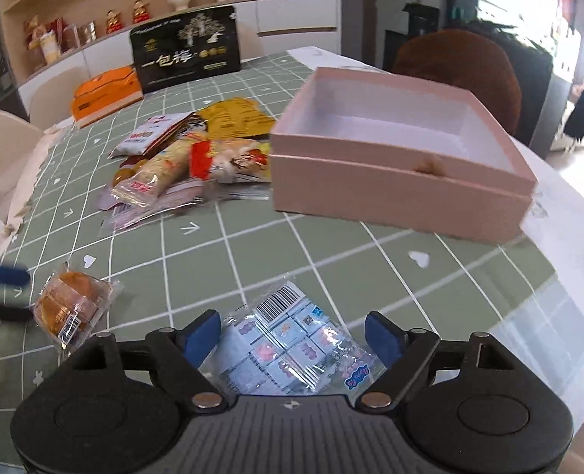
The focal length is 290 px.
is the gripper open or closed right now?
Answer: partly open, around a packet
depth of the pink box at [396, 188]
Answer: approx. 0.186 m
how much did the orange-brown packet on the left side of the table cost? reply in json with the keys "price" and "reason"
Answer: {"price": null, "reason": "can't tell what it cost from the photo"}
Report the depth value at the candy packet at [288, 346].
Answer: approx. 0.116 m
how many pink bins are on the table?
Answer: just one
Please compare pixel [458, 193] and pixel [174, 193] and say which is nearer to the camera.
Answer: pixel [458, 193]
